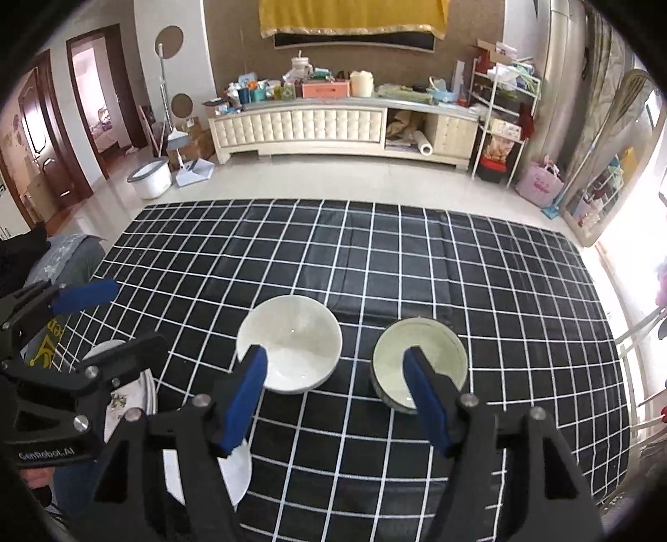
Range to the spot at (414, 229), in cm? No need to be exact.
=> 43
Quick check: how far is the spot at (246, 92) from the spot at (221, 332), in cm? No need to be exact.
=> 153
Is the spot at (221, 332) more in the foreground than the spot at (202, 250)?
=> yes
Along the camera's optical axis, how much farther is the spot at (425, 126) than the spot at (492, 322), in cm? No need to be exact.
=> 111
Give an estimate of the distance between the spot at (414, 229) and the spot at (202, 250). Report lengths in cm. No need to be exact.
=> 39
depth of the spot at (246, 92)
Report lengths in cm. No need to be exact.
=> 116
Guess how far the spot at (355, 85) is from the lens. Report lengths in cm. No need to be exact.
=> 111
